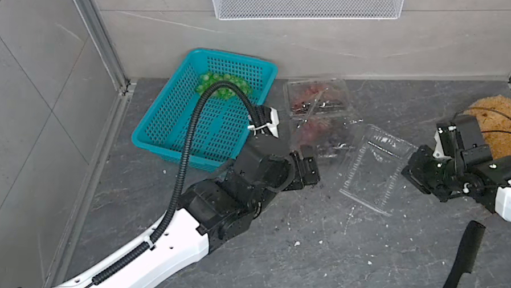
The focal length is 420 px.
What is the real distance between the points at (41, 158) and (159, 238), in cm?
52.9
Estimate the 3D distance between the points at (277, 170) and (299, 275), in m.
0.40
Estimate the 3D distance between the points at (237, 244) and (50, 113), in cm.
51.4
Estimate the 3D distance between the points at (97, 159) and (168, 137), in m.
0.21
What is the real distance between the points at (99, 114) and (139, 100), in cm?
12.3
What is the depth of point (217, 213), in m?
0.52
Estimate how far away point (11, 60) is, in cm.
80.4
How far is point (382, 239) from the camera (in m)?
0.92
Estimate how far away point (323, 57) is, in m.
1.20
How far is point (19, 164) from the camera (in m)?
0.84
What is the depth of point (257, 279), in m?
0.87
